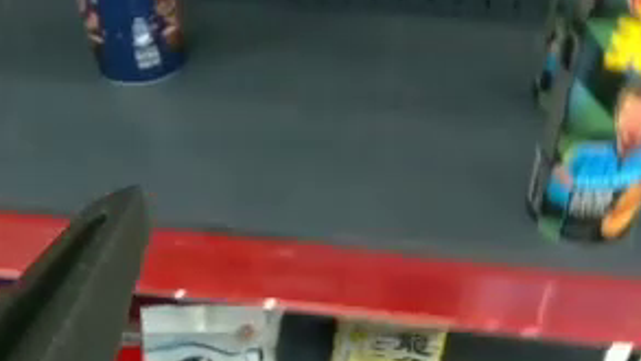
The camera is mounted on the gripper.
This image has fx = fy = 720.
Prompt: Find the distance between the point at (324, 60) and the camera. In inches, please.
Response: Around 22.5 inches.

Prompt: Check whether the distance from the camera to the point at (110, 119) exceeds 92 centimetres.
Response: nope

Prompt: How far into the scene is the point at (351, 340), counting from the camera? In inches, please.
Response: That's 33.0 inches.

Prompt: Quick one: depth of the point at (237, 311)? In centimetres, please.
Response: 81.4 centimetres from the camera.

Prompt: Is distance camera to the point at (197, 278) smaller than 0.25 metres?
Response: nope

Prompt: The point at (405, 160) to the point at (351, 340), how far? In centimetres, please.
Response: I'd say 42.7 centimetres.

